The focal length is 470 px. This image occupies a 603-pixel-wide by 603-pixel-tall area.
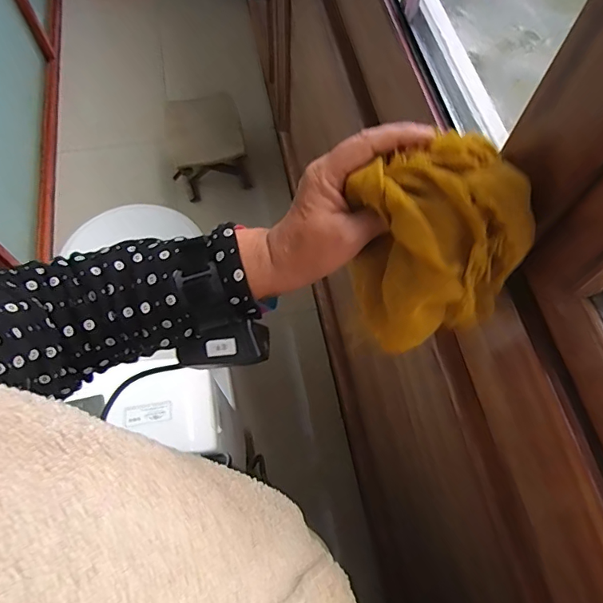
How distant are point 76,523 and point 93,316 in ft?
0.570

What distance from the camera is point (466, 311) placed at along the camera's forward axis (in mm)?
310

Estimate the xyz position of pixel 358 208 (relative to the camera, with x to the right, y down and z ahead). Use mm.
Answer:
(40, -66, 325)

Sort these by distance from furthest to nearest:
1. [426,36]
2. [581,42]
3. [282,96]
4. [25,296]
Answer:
1. [282,96]
2. [426,36]
3. [25,296]
4. [581,42]

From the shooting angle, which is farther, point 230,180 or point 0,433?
point 230,180

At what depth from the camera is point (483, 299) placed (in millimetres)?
344

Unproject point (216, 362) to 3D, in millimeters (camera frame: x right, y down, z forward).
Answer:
(-66, 46, 371)

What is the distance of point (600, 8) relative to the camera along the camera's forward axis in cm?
24.8

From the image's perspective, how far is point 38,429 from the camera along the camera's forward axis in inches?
8.82

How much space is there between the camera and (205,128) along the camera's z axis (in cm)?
155.2

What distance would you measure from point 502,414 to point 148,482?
1.144 ft

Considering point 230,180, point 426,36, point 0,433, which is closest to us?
point 0,433

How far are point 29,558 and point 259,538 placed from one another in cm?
16.0

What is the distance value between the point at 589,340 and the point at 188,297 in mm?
292

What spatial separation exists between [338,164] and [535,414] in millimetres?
277

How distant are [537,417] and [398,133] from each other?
0.272 metres

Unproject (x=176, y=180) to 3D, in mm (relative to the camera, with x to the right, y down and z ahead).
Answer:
(-421, -415, 1599)

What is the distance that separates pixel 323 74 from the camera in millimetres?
1339

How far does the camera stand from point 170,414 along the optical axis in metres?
0.645

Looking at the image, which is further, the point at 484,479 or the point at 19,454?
the point at 484,479

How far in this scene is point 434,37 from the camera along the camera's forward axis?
49.0cm

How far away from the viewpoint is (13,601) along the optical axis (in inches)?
6.61

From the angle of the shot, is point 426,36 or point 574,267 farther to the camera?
point 426,36
